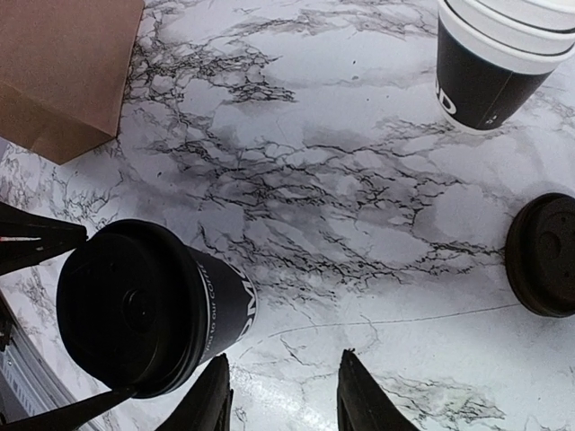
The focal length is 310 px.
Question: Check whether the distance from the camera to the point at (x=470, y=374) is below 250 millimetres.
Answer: yes

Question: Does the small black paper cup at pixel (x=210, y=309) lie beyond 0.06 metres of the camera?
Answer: yes

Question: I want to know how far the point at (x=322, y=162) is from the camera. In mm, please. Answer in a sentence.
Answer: Seen from the camera, the point at (x=322, y=162) lies at a depth of 236 millimetres.

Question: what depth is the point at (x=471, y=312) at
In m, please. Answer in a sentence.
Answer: Relative to the camera, the point at (x=471, y=312) sits at a depth of 0.180 metres.

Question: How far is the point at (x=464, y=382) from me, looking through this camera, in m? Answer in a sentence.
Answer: The distance between the lens and the point at (x=464, y=382) is 0.168 metres.

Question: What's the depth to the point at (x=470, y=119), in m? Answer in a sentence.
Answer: Seen from the camera, the point at (x=470, y=119) lies at a depth of 0.185 metres.

